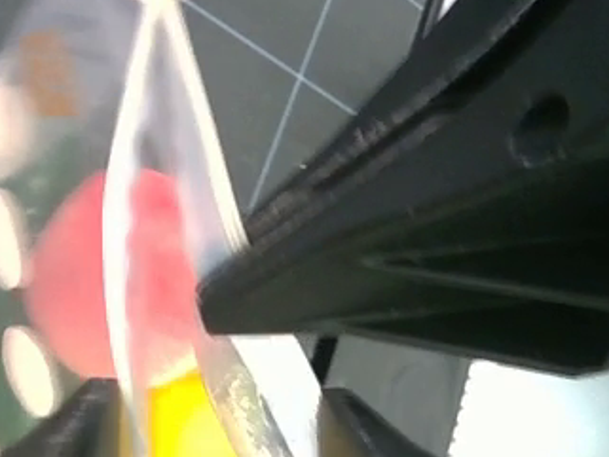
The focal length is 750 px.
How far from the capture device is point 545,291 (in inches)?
5.22

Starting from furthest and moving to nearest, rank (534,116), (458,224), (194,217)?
(194,217) > (458,224) > (534,116)

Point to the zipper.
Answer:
(118, 222)

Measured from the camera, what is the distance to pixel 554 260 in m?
0.13

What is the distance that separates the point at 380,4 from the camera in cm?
53.0

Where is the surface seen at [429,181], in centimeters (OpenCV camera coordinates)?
(1.9, -0.7, 11.7)

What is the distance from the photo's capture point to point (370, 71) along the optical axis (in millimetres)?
514

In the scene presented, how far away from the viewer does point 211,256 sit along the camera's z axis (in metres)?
0.15

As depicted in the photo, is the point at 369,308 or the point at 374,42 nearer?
the point at 369,308

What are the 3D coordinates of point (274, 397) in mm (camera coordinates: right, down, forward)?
(-7, 37, 160)

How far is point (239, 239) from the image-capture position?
147 mm

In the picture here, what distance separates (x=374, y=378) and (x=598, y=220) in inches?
13.74

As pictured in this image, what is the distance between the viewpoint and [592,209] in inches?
5.06

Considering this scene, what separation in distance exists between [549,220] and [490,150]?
0.03m

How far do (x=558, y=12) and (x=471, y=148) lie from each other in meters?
0.02

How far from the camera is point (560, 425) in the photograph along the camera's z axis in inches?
21.63

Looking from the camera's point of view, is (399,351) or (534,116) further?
(399,351)
